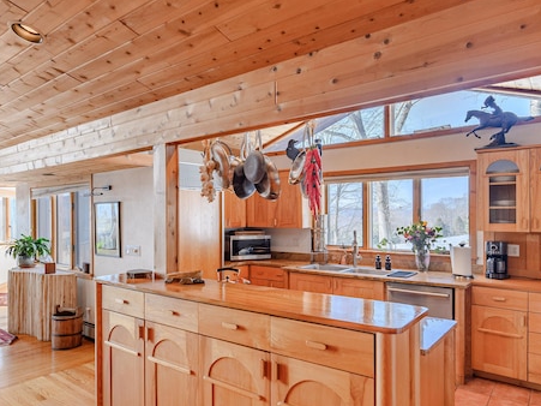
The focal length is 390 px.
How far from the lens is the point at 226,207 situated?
16.3 ft

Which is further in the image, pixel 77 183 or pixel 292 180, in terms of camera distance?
pixel 77 183

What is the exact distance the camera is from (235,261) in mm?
4913

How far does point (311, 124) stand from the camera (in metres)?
2.54

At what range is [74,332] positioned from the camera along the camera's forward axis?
15.0 ft

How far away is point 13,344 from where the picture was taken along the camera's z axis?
15.2ft

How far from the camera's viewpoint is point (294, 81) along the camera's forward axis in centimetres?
222

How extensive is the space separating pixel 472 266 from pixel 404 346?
9.53ft

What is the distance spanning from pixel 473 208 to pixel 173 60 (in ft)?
11.3

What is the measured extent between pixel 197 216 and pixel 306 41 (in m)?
2.73

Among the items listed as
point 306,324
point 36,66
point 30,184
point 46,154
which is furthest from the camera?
point 30,184

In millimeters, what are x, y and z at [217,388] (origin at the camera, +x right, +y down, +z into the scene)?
(-288, 1004, 2060)

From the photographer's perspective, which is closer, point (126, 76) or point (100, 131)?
point (126, 76)

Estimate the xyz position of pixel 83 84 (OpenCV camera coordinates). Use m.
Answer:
(-1.32, -0.83, 2.67)

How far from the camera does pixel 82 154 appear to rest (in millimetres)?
3648

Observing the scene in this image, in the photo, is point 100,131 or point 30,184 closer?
point 100,131

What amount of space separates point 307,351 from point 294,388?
0.21 meters

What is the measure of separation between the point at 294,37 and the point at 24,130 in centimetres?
321

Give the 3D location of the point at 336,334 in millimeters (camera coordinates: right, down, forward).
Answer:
(277, 557, 1646)

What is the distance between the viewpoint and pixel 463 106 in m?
4.20

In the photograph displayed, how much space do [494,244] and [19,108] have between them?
4.53 meters

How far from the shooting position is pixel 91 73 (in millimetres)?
2498

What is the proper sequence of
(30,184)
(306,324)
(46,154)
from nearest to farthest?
1. (306,324)
2. (46,154)
3. (30,184)
